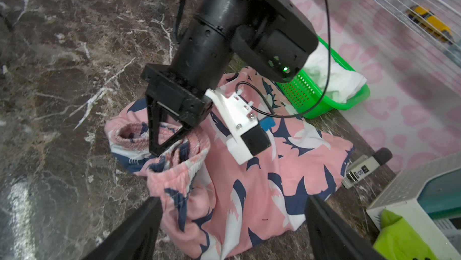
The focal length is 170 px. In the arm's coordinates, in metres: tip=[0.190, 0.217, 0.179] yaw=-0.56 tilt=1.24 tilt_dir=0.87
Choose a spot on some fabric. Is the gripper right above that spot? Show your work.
Fabric: at (231, 205)
Spot straight below the gripper: (190, 238)
Gap right in the picture ≈ 0.056 m
Gap up in the picture ≈ 0.042 m
Picture right, in the arm's axes = (cos(yaw), sin(yaw)) = (cos(-0.56), sin(-0.56)) = (0.847, -0.531)
Picture up, in the arm's axes = (-sin(yaw), cos(yaw)) = (0.531, 0.847)
Move = gap right × picture right + gap up × picture up = 0.056 × (0.847, -0.531) + 0.042 × (0.531, 0.847) = (0.070, 0.006) m
Target = tip + move = (0.190, 0.217) + (0.070, 0.006) = (0.260, 0.223) m
Length of the move = √(0.070² + 0.006²) = 0.070 m
Lined up (within 0.02 m)? 0.070 ≥ 0.02, so no
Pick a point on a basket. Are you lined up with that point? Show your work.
Basket: at (303, 93)
Spot straight below the gripper: (190, 238)
Gap right in the picture ≈ 0.225 m
Gap up in the picture ≈ 0.284 m
Picture right, in the arm's axes = (cos(yaw), sin(yaw)) = (cos(-0.56), sin(-0.56)) = (0.847, -0.531)
Picture up, in the arm's axes = (-sin(yaw), cos(yaw)) = (0.531, 0.847)
Move = gap right × picture right + gap up × picture up = 0.225 × (0.847, -0.531) + 0.284 × (0.531, 0.847) = (0.341, 0.121) m
Target = tip + move = (0.190, 0.217) + (0.341, 0.121) = (0.531, 0.338) m
Length of the move = √(0.341² + 0.121²) = 0.362 m
Lined up (within 0.02 m)? 0.362 ≥ 0.02, so no
